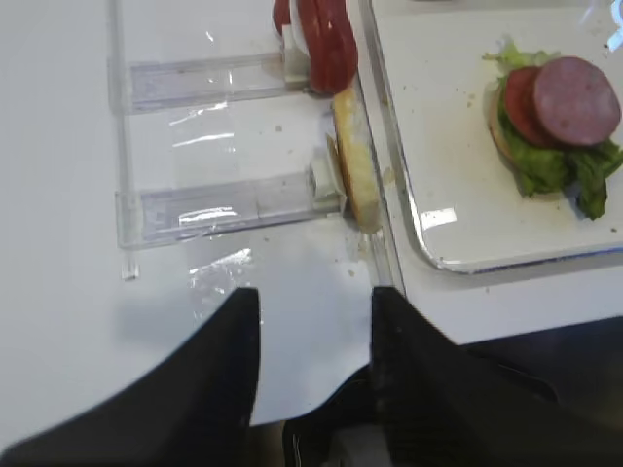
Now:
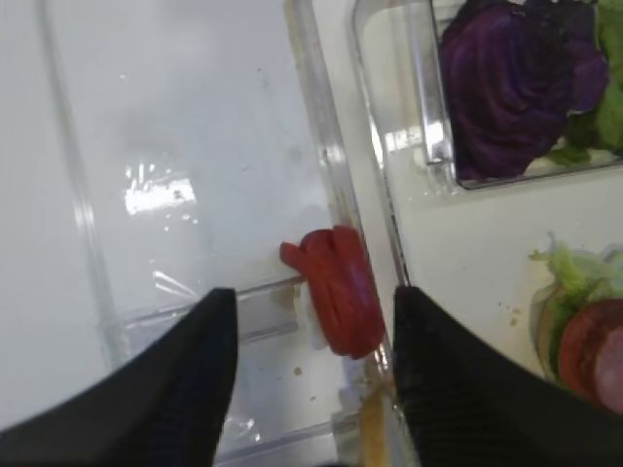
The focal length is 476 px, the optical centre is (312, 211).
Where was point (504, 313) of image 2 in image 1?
[461, 97]
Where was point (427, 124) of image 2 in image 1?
out of view
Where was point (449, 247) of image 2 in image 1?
[415, 44]
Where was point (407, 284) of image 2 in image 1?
[379, 65]
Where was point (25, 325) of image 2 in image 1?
[45, 65]
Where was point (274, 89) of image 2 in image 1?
out of view
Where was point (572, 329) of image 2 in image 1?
[515, 76]
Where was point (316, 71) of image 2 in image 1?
out of view
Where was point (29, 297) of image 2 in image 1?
[54, 45]
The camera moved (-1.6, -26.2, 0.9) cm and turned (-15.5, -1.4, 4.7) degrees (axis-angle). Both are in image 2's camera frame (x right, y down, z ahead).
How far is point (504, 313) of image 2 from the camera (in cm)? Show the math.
Match in image 1: (461, 97)
Lens distortion: small
With the camera's turn undone = (461, 97) rotated by (15.5, 1.4, -4.7) degrees = (475, -69)
Shift in y = -69 − 313 = -382 px
Pixels from centre = -69 − 211 = -280 px
Depth = (focal length × move down − pixels from centre × move ahead) ÷ shift = (476 × (-26.2) − (-280) × 0.9) ÷ (-382) = (-12471.2 − (-252)) ÷ (-382) = -12219.2 ÷ (-382) = 32.0 cm
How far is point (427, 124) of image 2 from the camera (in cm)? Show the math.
Match in image 1: out of view, so can't triangulate
Estimated depth ≈ 32.0 cm
